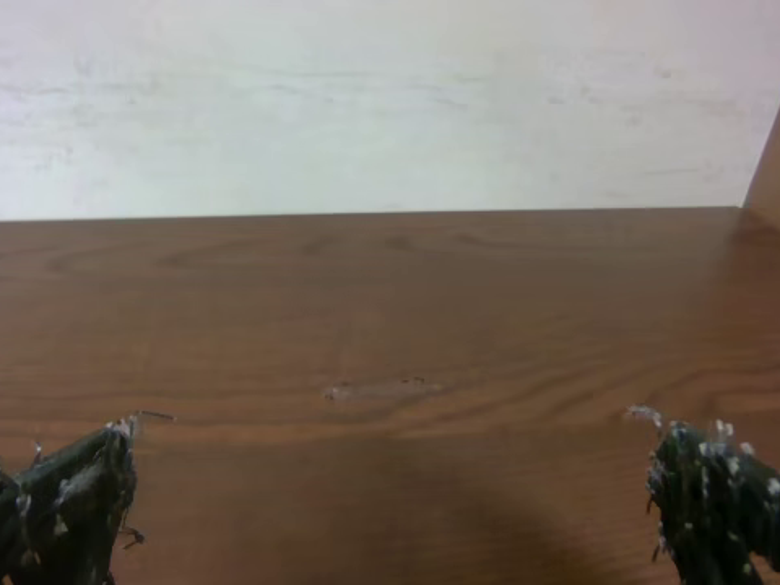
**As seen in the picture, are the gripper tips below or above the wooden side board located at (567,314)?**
below

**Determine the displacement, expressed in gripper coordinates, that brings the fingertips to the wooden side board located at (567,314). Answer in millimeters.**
right by 160, down by 138, forward by 337

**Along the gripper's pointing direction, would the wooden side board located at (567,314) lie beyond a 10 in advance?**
yes

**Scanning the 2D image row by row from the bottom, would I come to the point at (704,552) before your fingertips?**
yes

